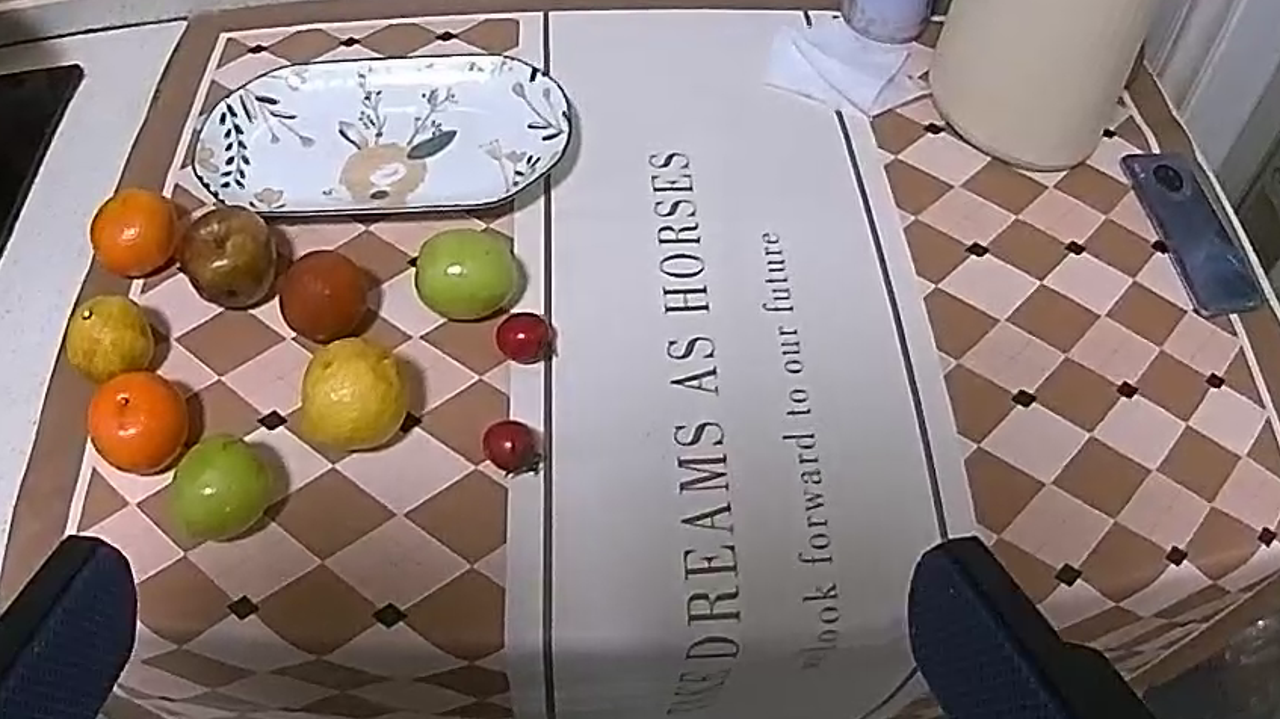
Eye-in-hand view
Report the longest visible dimension of the empty oval floral plate at (265, 136).
0.292 meters
Which is the more faraway one, the empty oval floral plate at (265, 136) or the fruit at (227, 487)?
The empty oval floral plate
Tell me how far into the scene the phone at (1194, 234) sits, measured from the camera.
0.589 meters
